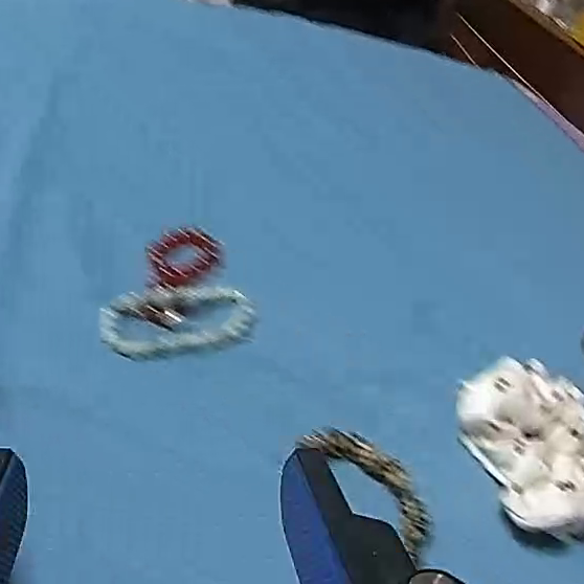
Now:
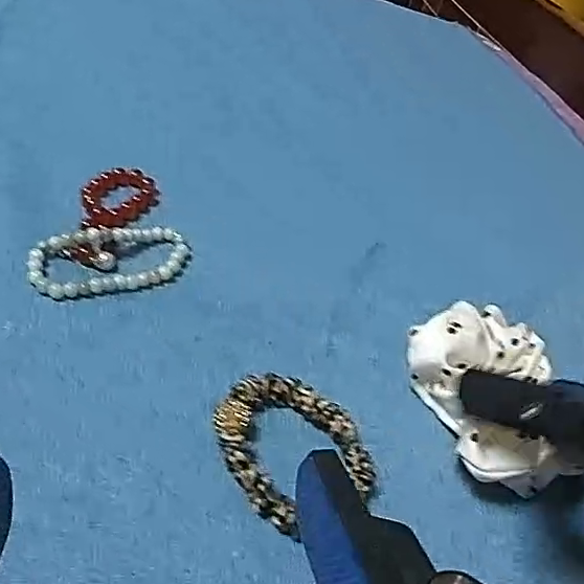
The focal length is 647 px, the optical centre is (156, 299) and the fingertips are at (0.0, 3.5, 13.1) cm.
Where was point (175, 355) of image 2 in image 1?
[242, 411]
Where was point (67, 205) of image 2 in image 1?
[134, 263]
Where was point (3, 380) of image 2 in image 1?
[79, 434]
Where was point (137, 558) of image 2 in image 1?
out of view
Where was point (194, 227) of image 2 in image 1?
[256, 288]
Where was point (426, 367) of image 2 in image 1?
[474, 421]
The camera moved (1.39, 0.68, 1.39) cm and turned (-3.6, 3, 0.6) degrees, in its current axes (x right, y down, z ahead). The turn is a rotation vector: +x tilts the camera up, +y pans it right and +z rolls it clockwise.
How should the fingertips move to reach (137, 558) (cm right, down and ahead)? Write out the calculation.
In image 1: out of view, so can't triangulate
Estimated depth ≈ 17.9 cm
Right of the camera ≈ -0.5 cm
Down from the camera ≈ 7.6 cm
From the fingertips = (right, down, depth) - fingertips = (-0.5, 7.6, 17.9) - (0.0, 3.5, 13.1) = (-0.5, 4.1, 4.8) cm
If I closed now, would that point be between the fingertips? no
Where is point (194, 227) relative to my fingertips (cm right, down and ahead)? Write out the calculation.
In image 1: (256, 288)
Lens distortion: small
Without the rotation = (256, 288) rotated by (3.6, -3, -0.6) degrees = (221, 247)
Parallax in x = 221 - 194 = 27 px
Pixels from centre = 221 - 156 = 65 px
Depth = (focal length · move right - pixels from centre · move ahead) / parallax = (647 · 1.39 - 65 · 1.39) / 27 = (899.33 - 90.35) / 27 = 808.98 / 27 = 30.0 cm
Right of the camera = (x - centre x) · depth / focal length = (194 - 156) · 30.0 / 647 = 1.8 cm
Down from the camera = (y - centre y) · depth / focal length = (227 - 299) · 30.0 / 647 = -3.3 cm
From the fingertips = (right, down, depth) - fingertips = (1.8, -3.3, 30.0) - (0.0, 3.5, 13.1) = (1.8, -6.8, 16.9) cm
If I closed now, would that point be between the fingertips? no
